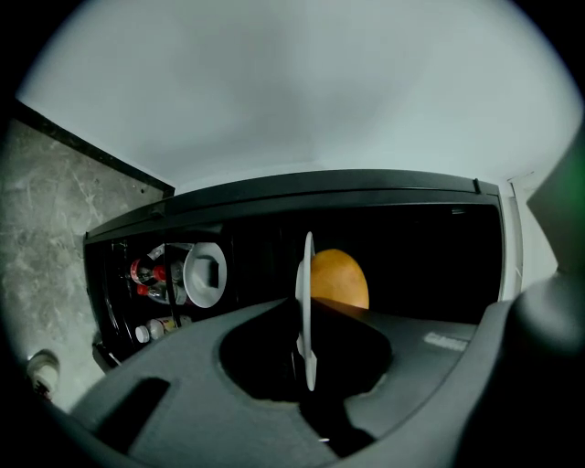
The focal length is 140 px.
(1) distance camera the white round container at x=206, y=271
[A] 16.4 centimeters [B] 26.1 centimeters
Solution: [B]
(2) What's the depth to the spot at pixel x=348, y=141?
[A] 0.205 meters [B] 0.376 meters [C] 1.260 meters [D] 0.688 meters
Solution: [B]
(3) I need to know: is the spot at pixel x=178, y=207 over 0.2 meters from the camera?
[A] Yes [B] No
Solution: [B]
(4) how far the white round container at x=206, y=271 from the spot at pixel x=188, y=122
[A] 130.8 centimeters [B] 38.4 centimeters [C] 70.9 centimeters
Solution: [B]
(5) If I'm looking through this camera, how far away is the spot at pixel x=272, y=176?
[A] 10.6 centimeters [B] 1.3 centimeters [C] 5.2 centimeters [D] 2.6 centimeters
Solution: [A]
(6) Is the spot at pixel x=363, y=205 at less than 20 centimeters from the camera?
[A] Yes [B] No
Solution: [A]
